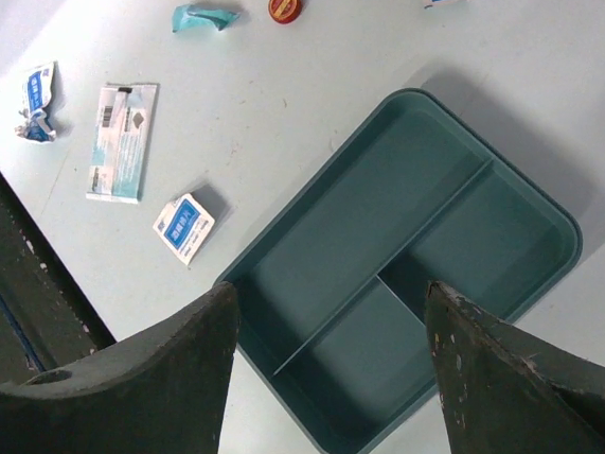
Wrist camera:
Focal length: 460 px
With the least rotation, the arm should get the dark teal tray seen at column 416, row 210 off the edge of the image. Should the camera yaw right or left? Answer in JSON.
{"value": "left"}

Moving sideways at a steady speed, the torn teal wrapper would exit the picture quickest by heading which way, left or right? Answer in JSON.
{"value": "left"}

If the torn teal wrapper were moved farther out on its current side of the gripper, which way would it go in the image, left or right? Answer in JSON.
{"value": "left"}

